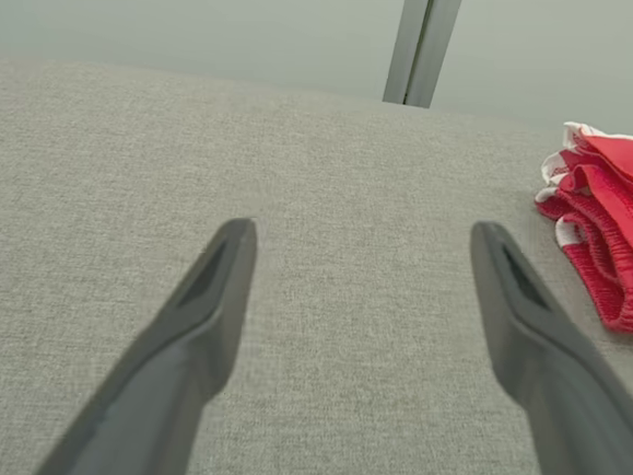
Where along the depth axis is the spot at pixel (324, 132), counting from the camera? Tell me briefly.
Answer:
About 39.4 cm.
Work out how far the spot at pixel (335, 240) is from the camera's viewpoint. Tell me briefly.
Answer:
29.3 cm or so.
camera to the spot at pixel (419, 51) distance pls
Tell me briefly.
Answer:
Depth: 76.1 cm.
I'd like the distance from the camera to the spot at pixel (517, 59). Tell me briefly.
Answer:
76.0 cm.
Give me the depth of the spot at pixel (553, 89). Tell me briefly.
Answer:
Looks like 78.7 cm.
Camera distance of the spot at pixel (424, 12)? Tell me briefly.
Answer:
I'd say 72.4 cm.
